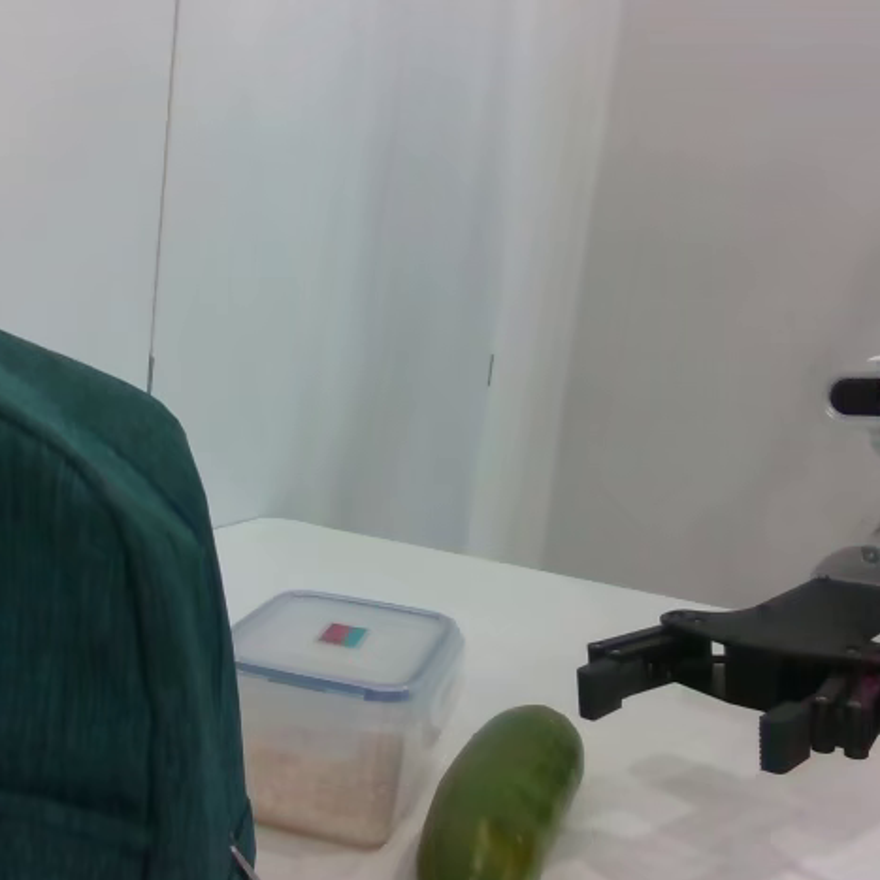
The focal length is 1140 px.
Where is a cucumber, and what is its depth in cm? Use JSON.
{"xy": [500, 805], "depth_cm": 42.5}
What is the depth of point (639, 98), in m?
1.605
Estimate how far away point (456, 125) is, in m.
1.204
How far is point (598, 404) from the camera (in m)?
1.642
